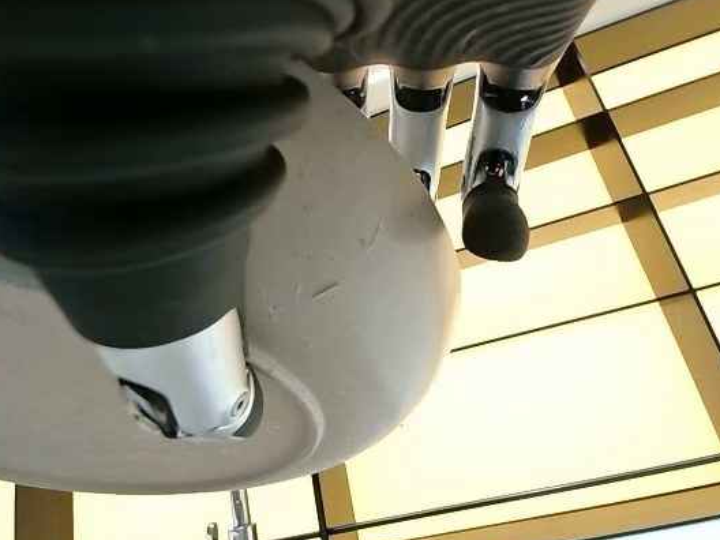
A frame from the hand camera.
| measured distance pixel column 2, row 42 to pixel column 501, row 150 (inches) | 4.7 |
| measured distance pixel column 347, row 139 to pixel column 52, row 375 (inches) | 3.2 |
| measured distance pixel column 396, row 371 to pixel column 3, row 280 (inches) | 3.1 |
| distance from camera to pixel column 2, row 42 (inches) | 1.5 |
